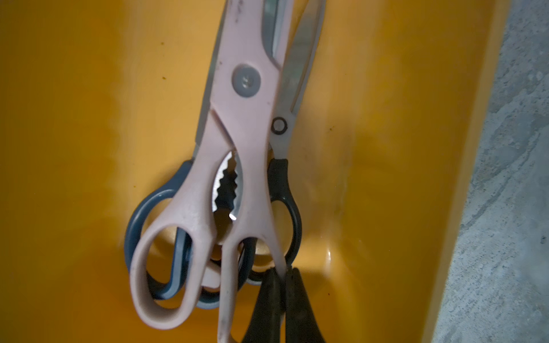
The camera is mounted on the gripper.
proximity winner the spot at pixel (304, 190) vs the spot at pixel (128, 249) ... the spot at pixel (128, 249)
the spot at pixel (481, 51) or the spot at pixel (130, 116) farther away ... the spot at pixel (130, 116)
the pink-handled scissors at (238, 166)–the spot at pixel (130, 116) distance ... 6.9cm
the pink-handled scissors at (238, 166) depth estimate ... 8.4cm
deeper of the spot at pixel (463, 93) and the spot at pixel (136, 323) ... the spot at pixel (136, 323)
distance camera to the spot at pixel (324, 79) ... 11.7cm
